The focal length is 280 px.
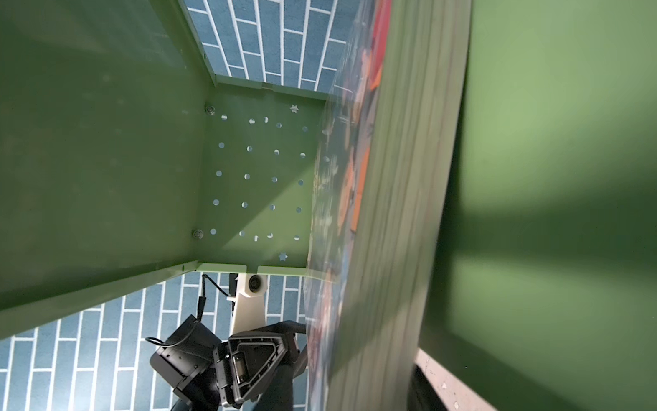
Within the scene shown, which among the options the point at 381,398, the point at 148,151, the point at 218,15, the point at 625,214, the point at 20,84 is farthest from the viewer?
the point at 218,15

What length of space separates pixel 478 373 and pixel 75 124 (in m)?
0.177

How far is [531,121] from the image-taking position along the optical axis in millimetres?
60

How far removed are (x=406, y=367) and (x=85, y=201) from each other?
0.153 metres

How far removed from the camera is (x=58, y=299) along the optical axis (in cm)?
11.8

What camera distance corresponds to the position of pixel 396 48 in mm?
76

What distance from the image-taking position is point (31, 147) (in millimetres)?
107

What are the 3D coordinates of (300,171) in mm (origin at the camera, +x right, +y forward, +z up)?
(-30, 332, 36)

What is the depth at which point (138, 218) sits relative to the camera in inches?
7.40

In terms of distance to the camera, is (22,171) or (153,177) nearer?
(22,171)

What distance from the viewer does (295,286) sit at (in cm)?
74.7

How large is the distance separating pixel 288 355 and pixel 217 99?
277 mm

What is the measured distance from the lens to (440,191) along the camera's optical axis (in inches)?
3.10

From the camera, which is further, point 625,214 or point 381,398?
point 381,398

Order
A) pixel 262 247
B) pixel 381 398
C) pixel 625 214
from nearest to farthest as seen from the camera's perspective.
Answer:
pixel 625 214 → pixel 381 398 → pixel 262 247

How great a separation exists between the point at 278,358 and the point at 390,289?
0.855ft

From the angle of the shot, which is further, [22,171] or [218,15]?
[218,15]

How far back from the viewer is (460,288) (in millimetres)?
85

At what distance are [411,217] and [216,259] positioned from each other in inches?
10.90

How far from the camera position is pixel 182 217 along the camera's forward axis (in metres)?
0.268

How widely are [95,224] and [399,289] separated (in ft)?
0.493

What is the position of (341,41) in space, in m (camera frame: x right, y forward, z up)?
(0.026, 0.543, 0.288)

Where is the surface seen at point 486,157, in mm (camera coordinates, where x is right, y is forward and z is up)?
(44, 76, 12)
